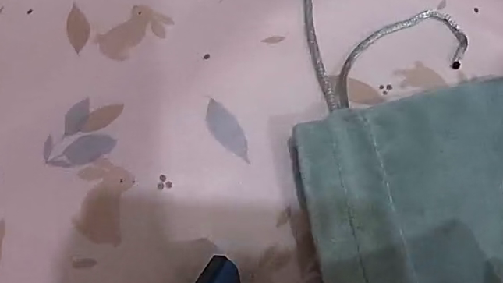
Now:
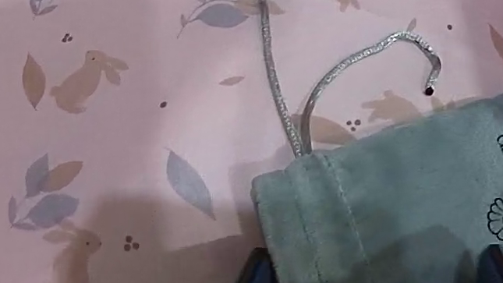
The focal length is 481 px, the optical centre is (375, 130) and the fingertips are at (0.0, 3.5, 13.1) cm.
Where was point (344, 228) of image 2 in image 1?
[376, 179]
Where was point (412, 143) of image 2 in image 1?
[439, 109]
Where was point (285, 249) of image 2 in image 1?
[321, 194]
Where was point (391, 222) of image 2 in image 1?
[417, 179]
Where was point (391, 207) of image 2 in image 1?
[418, 166]
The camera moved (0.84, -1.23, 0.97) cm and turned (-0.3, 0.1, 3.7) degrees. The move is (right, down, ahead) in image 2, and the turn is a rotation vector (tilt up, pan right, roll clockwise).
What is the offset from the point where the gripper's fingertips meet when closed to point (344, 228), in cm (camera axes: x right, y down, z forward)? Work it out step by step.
In image 1: (376, 179)
Lens distortion: small
Corrected for the turn = (376, 179) rotated by (0.3, -0.1, -3.7) degrees = (378, 176)
Shift in y = 176 − 228 = -52 px
Pixels from centre = 176 − 130 = 46 px
Depth = (focal length × move down − pixels from centre × move ahead) / shift = (481 × (-1.23) − 46 × 0.97) / (-52) = (-591.63 − 44.62) / (-52) = -636.25 / (-52) = 12.2 cm
Right of the camera = (x − centre x) × depth / focal length = (344 − 375) × 12.2 / 481 = -0.8 cm
Down from the camera = (y − centre y) × depth / focal length = (228 − 130) × 12.2 / 481 = 2.5 cm
Offset = (right, down, depth) − fingertips = (-0.8, 2.5, 12.2) − (0.0, 3.5, 13.1) = (-0.8, -1.0, -0.9) cm
Would closing now pinch that exact spot? maybe
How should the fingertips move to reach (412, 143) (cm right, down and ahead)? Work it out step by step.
In image 1: (439, 109)
Lens distortion: small
Corrected for the turn = (439, 109) rotated by (0.3, -0.1, -3.7) degrees = (437, 102)
Shift in y = 102 − 143 = -41 px
Pixels from centre = 102 − 130 = -28 px
Depth = (focal length × move down − pixels from centre × move ahead) / shift = (481 × (-1.23) − (-28) × 0.97) / (-41) = (-591.63 − (-27.16)) / (-41) = -564.47 / (-41) = 13.8 cm
Right of the camera = (x − centre x) × depth / focal length = (412 − 375) × 13.8 / 481 = 1.1 cm
Down from the camera = (y − centre y) × depth / focal length = (143 − 130) × 13.8 / 481 = 0.4 cm
Offset = (right, down, depth) − fingertips = (1.1, 0.4, 13.8) − (0.0, 3.5, 13.1) = (1.1, -3.1, 0.7) cm
Would closing now pinch that exact spot? no
